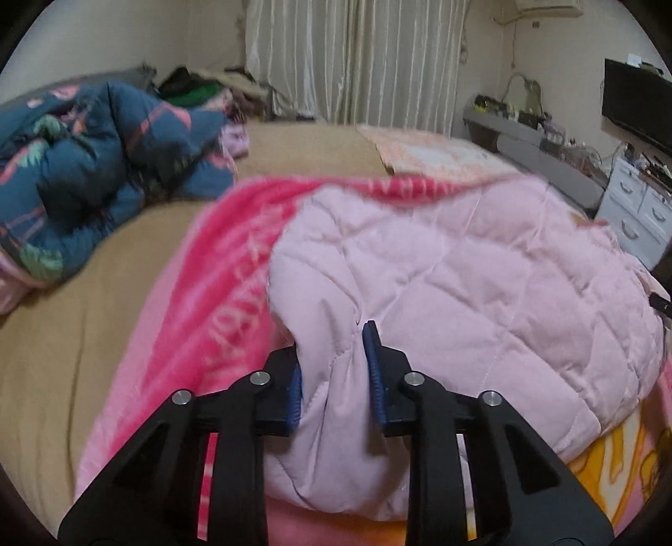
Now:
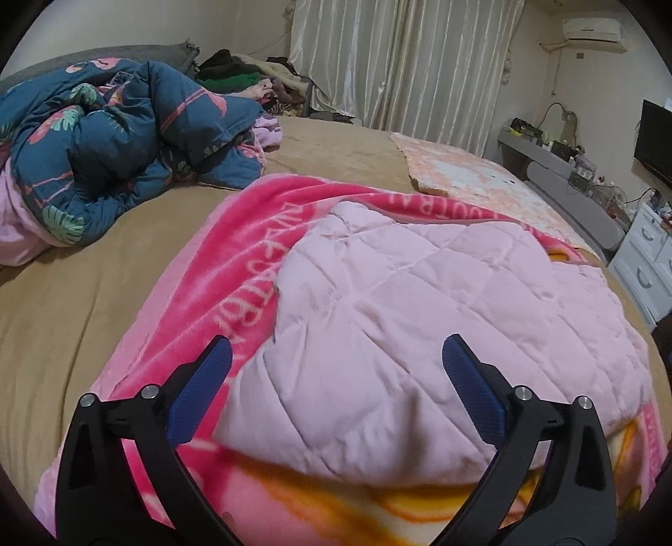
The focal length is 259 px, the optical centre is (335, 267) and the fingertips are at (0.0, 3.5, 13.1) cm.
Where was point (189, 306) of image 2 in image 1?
[180, 325]
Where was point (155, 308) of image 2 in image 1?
[146, 334]
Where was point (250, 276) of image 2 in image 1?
[239, 283]
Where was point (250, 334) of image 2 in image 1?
[249, 344]
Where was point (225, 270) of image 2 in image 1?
[212, 282]
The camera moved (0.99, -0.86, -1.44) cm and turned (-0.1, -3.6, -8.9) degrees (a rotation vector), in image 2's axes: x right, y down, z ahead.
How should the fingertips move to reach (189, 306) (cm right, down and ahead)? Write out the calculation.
In image 1: (180, 325)
Lens distortion: too large to triangulate
Estimated depth ≈ 27.0 cm
Right of the camera ≈ -17.4 cm
Down from the camera ≈ 4.6 cm
From the fingertips = (right, down, depth) - fingertips = (-17.4, 4.6, 27.0) - (0.0, 3.5, 13.1) = (-17.4, 1.1, 13.9) cm
Would closing now pinch that exact spot? no
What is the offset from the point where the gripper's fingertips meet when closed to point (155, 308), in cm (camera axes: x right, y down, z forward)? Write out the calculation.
In image 1: (146, 334)
Lens distortion: too large to triangulate
Estimated depth ≈ 26.2 cm
Right of the camera ≈ -22.4 cm
Down from the camera ≈ 5.1 cm
From the fingertips = (right, down, depth) - fingertips = (-22.4, 5.1, 26.2) - (0.0, 3.5, 13.1) = (-22.4, 1.6, 13.1) cm
Would closing now pinch that exact spot? no
